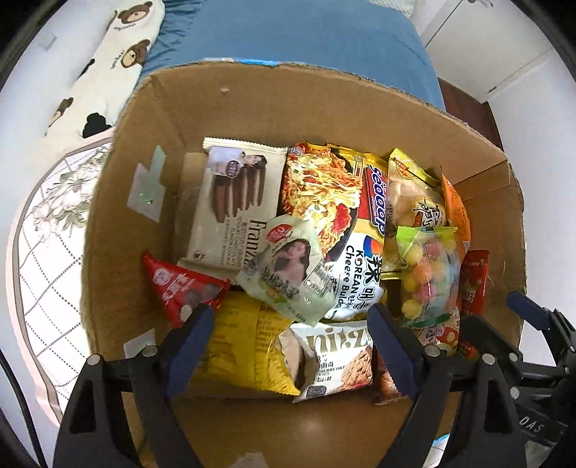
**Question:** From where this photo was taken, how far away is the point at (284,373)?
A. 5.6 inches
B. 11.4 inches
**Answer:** A

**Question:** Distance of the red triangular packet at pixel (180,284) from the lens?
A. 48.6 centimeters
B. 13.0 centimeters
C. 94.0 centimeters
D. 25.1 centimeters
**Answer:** B

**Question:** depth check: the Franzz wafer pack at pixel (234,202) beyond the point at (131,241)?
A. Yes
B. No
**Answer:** A

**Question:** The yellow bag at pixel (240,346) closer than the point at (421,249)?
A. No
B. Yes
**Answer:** B

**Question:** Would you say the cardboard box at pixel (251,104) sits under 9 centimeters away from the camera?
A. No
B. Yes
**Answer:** A

